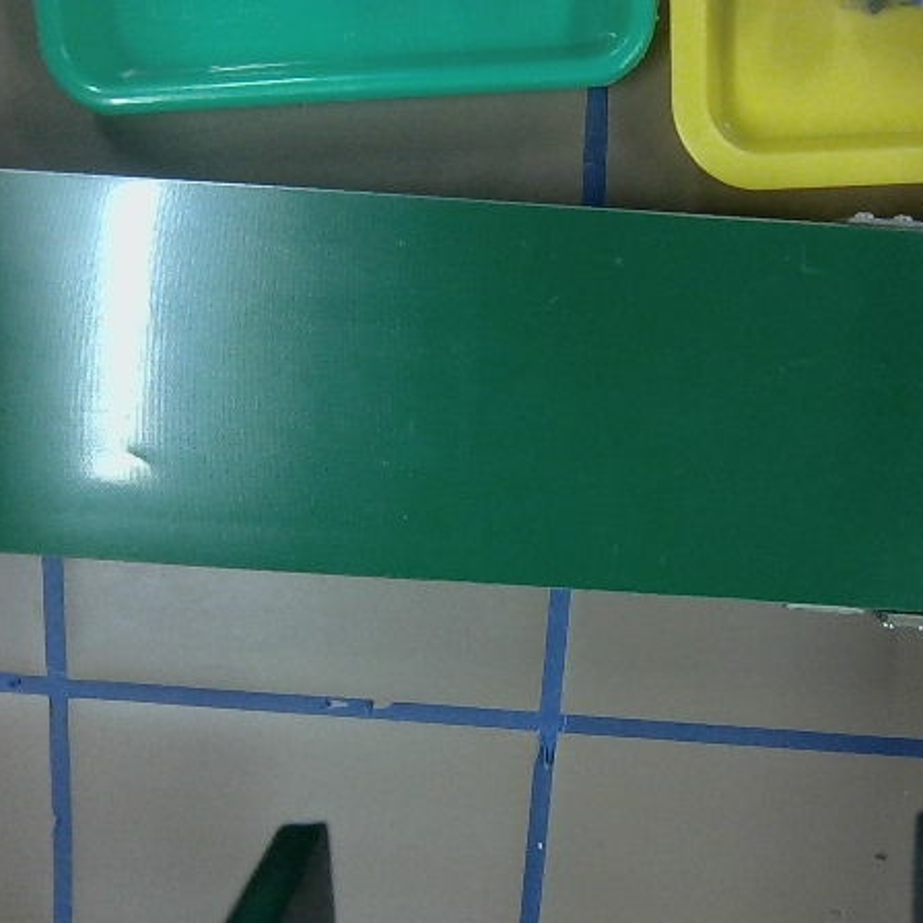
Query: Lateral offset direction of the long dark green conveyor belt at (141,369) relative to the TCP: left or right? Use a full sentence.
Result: Relative to my fingers, the long dark green conveyor belt at (141,369) is on my left.
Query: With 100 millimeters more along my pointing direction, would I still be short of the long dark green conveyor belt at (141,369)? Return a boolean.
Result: true
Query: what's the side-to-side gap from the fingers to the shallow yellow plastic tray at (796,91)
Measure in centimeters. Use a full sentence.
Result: The lateral shift required before the jaws line up with the shallow yellow plastic tray at (796,91) is 9 centimeters to the right.
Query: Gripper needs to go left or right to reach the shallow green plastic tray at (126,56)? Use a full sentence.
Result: With the gripper as reference, the shallow green plastic tray at (126,56) sits to the left.
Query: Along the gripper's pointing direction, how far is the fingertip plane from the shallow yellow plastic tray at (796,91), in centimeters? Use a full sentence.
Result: The gripper's remaining advance to be level with the shallow yellow plastic tray at (796,91) is 28 centimeters.
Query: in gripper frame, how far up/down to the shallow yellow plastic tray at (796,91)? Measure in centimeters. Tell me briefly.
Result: Move 20 centimeters up.
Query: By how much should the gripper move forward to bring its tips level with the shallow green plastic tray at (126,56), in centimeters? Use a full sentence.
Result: The axial distance from the jaws to the shallow green plastic tray at (126,56) is 27 centimeters.
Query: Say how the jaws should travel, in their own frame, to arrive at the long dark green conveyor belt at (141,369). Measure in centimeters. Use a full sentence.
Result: Move the gripper 17 centimeters to the left, 8 centimeters up and 22 centimeters forward.
